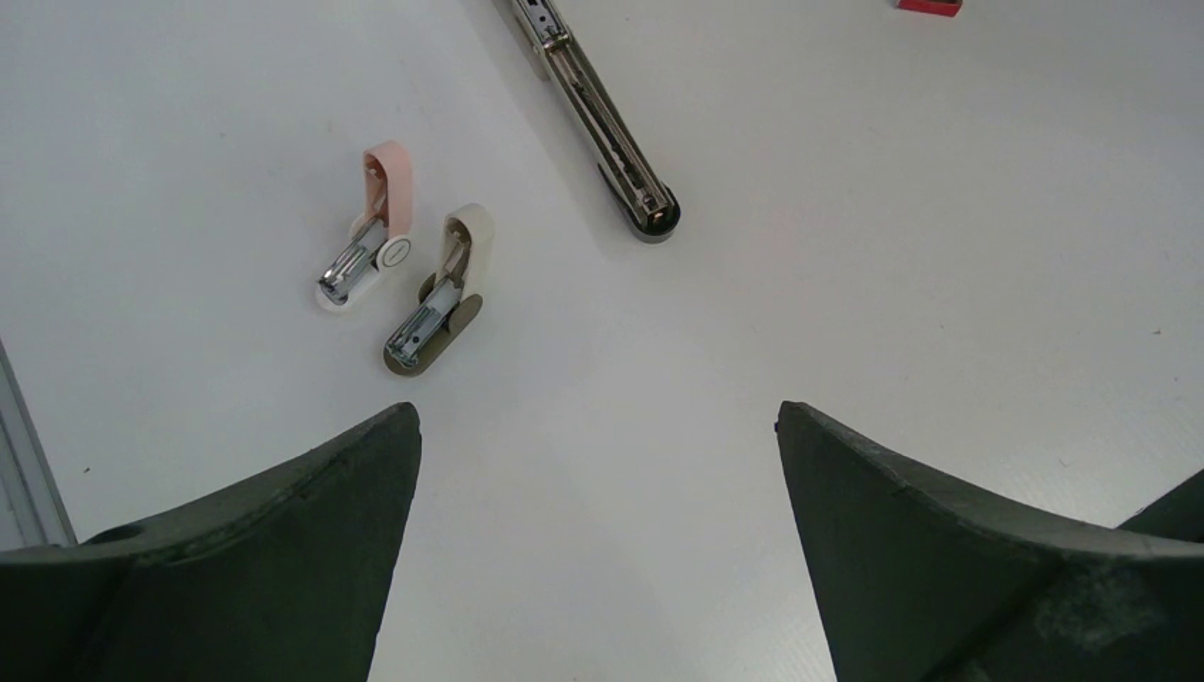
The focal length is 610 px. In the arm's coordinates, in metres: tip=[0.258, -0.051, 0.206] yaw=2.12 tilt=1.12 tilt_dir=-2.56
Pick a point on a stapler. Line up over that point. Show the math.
Stapler: pixel (449, 294)
Spot straight below the gripper: (627, 461)
Error right in the picture ~ -0.098 m
Error up in the picture ~ 0.091 m
Picture right, in the arm's axes = (cos(yaw), sin(yaw)) = (cos(2.12), sin(2.12)) = (-0.522, 0.853)
Picture up, in the arm's axes = (-sin(yaw), cos(yaw)) = (-0.853, -0.522)
Move = error right * picture right + error up * picture up = -0.098 * (-0.522, 0.853) + 0.091 * (-0.853, -0.522) = (-0.026, -0.131) m
Goal = tip + move = (0.258, -0.051) + (-0.026, -0.131) = (0.232, -0.182) m
Length of the move = sqrt((-0.026)**2 + (-0.131)**2) = 0.134 m
Lined up already (within 0.02 m)? 0.134 >= 0.02, so no
